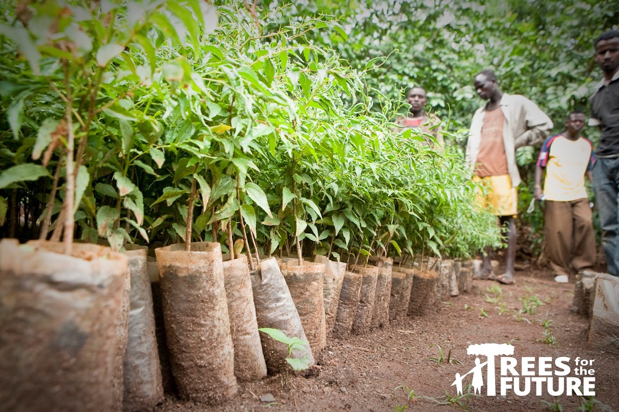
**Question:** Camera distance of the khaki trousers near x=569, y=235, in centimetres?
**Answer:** Maybe 418.6cm.

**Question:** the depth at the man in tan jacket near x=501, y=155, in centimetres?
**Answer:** Its depth is about 389.8cm.

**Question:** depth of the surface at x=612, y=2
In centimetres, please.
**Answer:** Roughly 437.9cm.

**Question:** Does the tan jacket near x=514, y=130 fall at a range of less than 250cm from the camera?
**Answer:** No.

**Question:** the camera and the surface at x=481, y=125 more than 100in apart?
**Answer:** Yes.

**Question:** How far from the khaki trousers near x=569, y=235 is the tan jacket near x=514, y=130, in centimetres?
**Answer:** Around 101.3cm.

